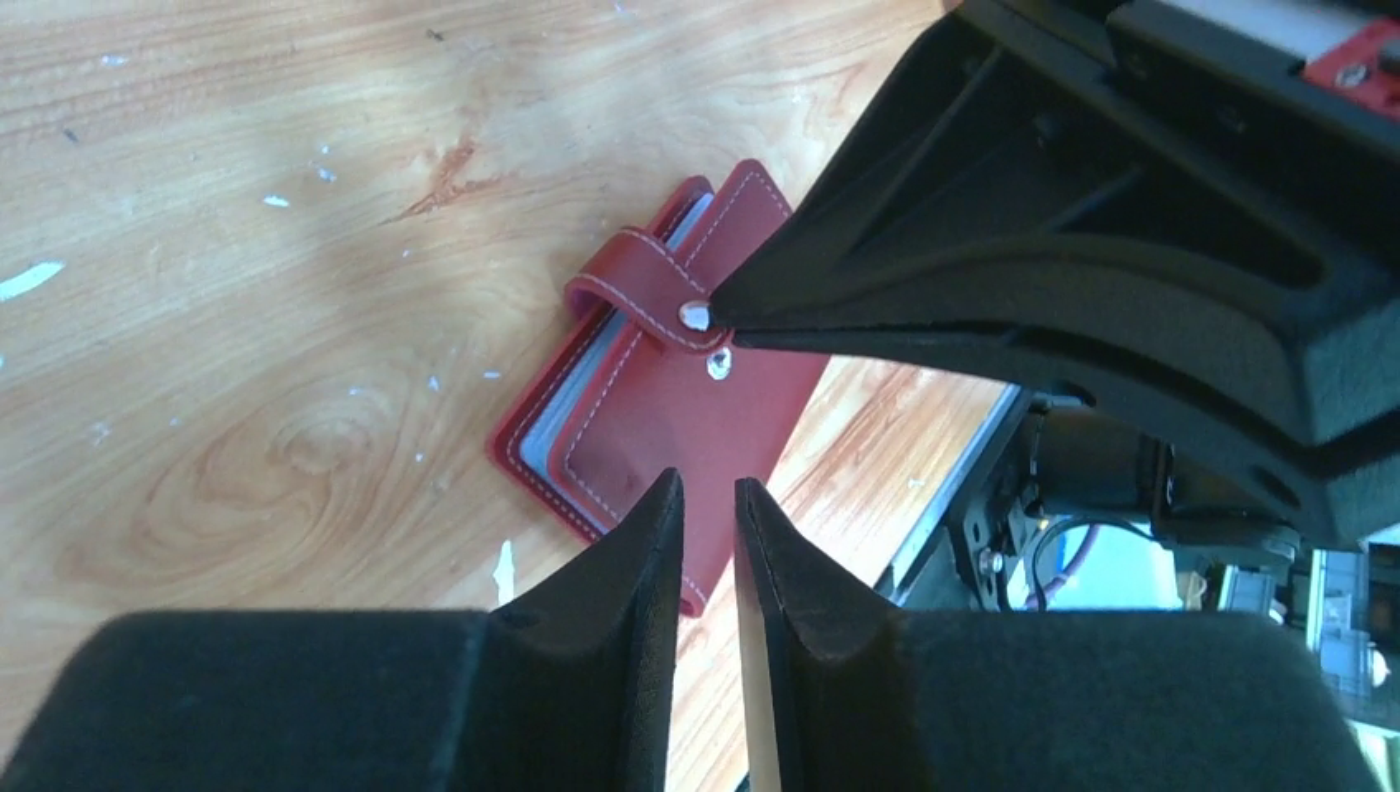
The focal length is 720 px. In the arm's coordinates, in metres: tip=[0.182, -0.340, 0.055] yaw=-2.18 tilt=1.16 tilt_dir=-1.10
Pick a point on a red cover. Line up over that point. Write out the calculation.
Red cover: pixel (657, 416)
Spot straight below the gripper: (572, 481)
Error right in the picture ≈ 0.009 m
Error up in the picture ≈ 0.017 m
Picture right, in the arm's axes = (cos(yaw), sin(yaw)) = (cos(-2.18), sin(-2.18)) = (-0.572, -0.820)
Picture up, in the arm's axes = (-sin(yaw), cos(yaw)) = (0.820, -0.572)
Move = error right × picture right + error up × picture up = 0.009 × (-0.572, -0.820) + 0.017 × (0.820, -0.572) = (0.009, -0.017) m
Goal = tip + move = (0.182, -0.340) + (0.009, -0.017) = (0.191, -0.357) m
Distance to move = √(0.009² + (-0.017)²) = 0.019 m
Lined up before the move (within 0.02 m)? 0.019 < 0.02, so yes
